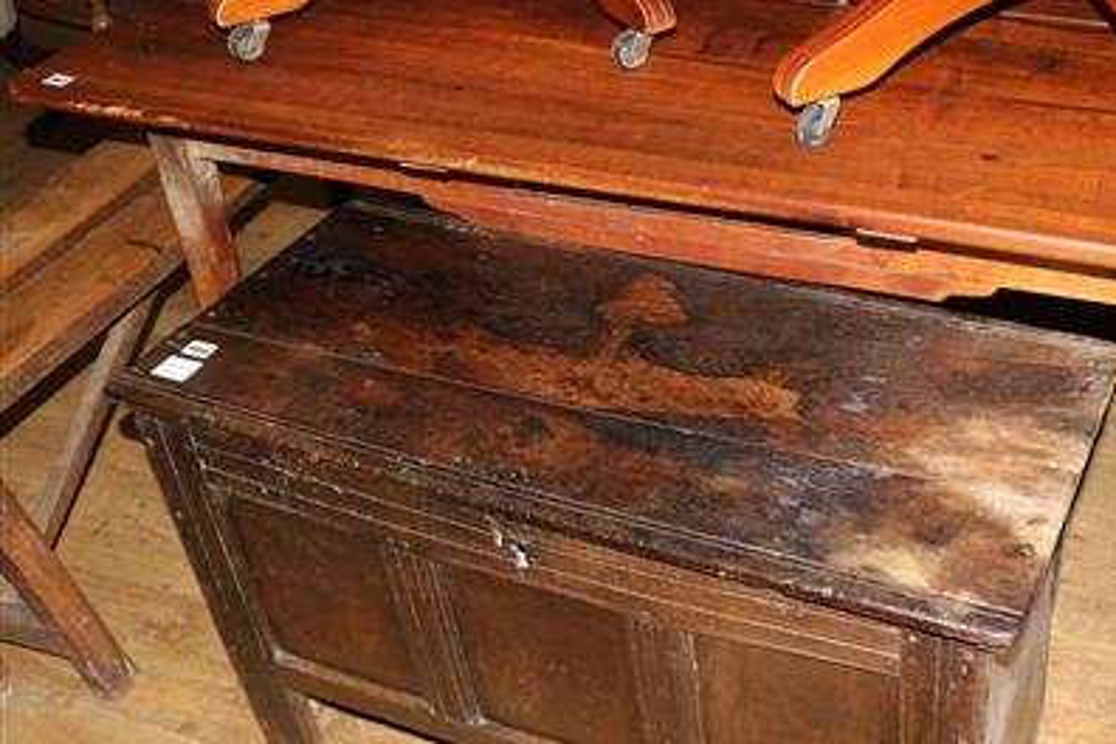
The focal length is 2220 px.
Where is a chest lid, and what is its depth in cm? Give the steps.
Position in the image: (666, 410)
Edge pixels: (176, 333), (1072, 486)
Span in pixels = sqrt((1072 - 176)**2 + (486 - 333)**2) = 909 px
Actual span ~ 98.5 cm
Distance from the camera = focal length * actual span / span in pixels = 2220 * 98.5 / 909 = 240.6 cm
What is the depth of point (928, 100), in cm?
241.1
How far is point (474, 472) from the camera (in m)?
2.32
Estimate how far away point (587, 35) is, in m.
2.59
